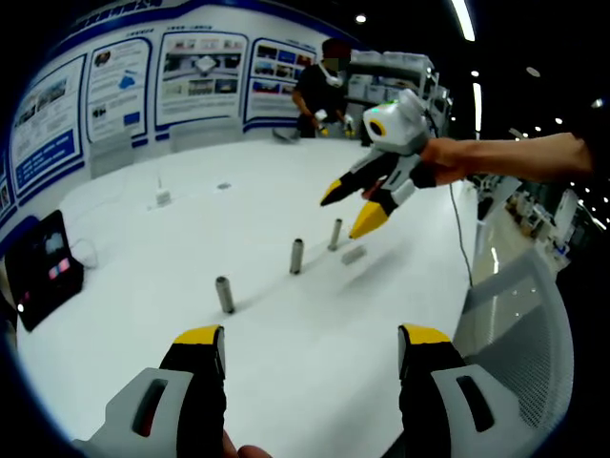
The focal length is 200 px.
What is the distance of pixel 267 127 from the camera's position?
2216mm

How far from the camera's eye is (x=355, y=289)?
27.8cm

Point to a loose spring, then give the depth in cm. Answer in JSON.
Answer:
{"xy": [354, 254], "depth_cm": 32.7}

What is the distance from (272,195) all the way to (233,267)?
0.257m

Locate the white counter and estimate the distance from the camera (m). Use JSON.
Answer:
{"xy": [306, 367], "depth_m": 0.178}

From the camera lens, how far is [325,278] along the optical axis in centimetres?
28.9

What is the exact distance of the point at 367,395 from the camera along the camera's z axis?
153mm

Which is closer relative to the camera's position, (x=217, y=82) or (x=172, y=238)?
(x=172, y=238)

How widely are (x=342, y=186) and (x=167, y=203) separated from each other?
0.401 meters

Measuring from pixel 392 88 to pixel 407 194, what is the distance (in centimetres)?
261.1

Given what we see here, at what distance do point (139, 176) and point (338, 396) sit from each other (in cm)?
83.4

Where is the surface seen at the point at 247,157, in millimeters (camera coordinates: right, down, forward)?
(-246, -306, 750)

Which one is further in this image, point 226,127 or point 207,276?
point 226,127

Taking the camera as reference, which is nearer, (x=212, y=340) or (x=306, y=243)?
(x=212, y=340)

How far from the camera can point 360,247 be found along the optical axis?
1.110 feet

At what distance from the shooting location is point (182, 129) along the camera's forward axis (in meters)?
0.767

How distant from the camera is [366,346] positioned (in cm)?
20.4

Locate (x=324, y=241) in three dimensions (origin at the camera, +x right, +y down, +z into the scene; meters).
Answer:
(0.029, 0.014, 0.361)

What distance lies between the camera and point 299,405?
142 millimetres
